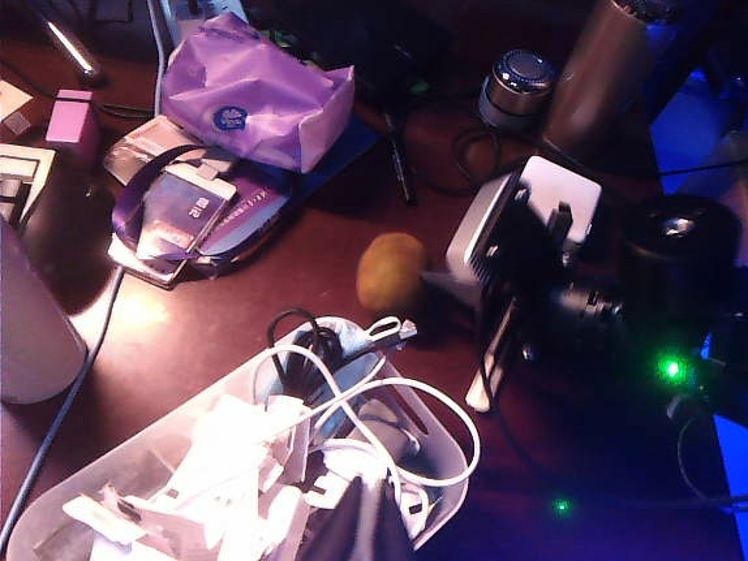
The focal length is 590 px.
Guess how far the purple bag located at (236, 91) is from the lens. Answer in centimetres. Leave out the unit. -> 48.5
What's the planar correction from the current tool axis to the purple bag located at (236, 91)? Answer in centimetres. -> 15.2 left, then 4.2 down
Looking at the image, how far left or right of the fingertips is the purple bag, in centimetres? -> 15.2 left
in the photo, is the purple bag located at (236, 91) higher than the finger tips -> yes
